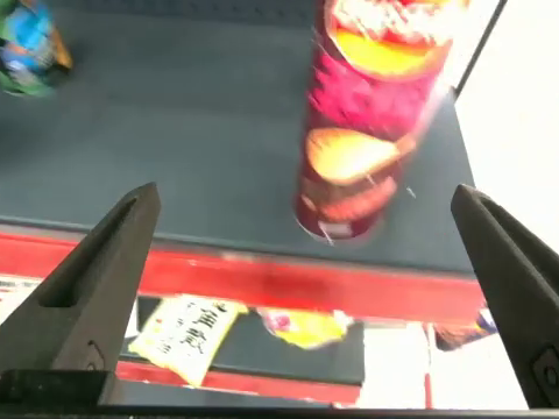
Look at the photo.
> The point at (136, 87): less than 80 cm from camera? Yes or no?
yes
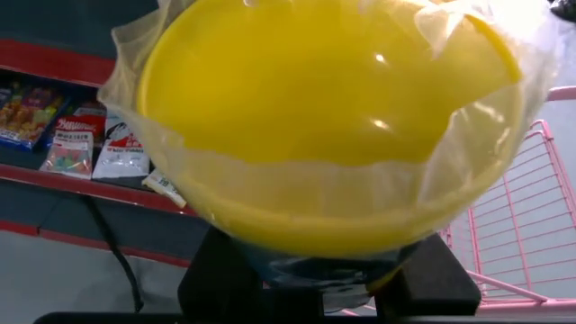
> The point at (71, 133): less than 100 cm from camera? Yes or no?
yes
